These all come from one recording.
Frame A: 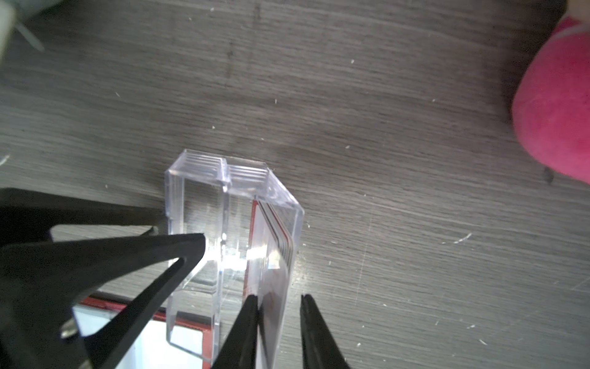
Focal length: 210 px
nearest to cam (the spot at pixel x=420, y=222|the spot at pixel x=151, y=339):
The spot at pixel x=420, y=222.
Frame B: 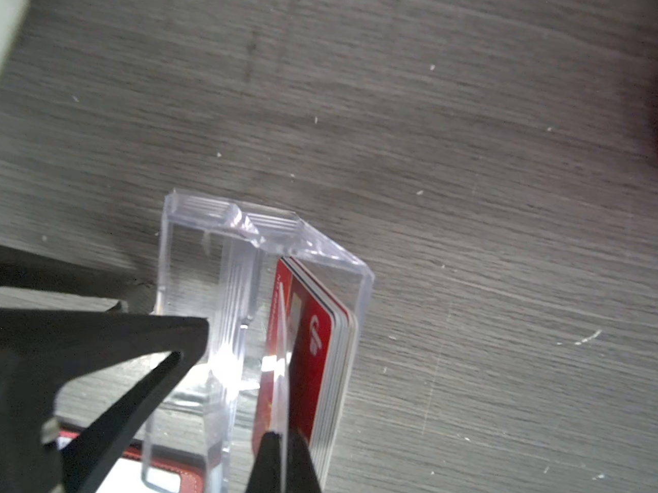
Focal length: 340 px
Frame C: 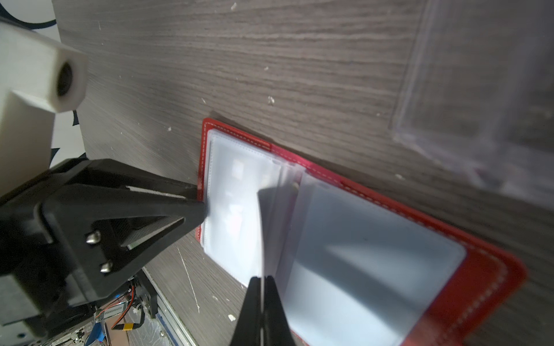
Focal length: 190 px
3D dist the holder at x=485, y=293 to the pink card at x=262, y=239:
91 mm.
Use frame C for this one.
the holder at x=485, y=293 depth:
66 mm.
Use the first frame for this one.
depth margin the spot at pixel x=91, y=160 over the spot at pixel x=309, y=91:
21 mm.
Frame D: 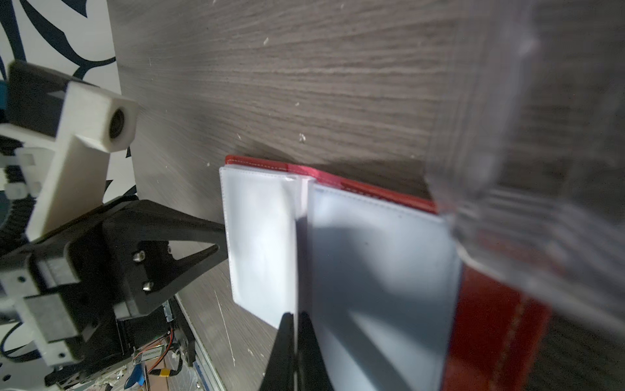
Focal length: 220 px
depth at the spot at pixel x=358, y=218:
89 mm.
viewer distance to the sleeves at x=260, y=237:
129 mm.
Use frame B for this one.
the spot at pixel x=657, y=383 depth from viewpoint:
178 mm.
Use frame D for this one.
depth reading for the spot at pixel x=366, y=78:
79 mm.
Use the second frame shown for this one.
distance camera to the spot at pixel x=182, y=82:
140 mm.
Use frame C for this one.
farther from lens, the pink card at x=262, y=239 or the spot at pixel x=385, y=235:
The pink card at x=262, y=239.
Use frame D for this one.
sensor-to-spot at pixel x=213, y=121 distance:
169 mm.
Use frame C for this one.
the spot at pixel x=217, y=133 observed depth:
132 mm.
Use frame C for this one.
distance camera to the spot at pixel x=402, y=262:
79 mm.
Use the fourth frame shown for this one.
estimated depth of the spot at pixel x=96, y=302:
127 mm.
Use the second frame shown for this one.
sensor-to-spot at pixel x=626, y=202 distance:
160 mm.
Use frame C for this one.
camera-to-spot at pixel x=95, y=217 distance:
105 mm.
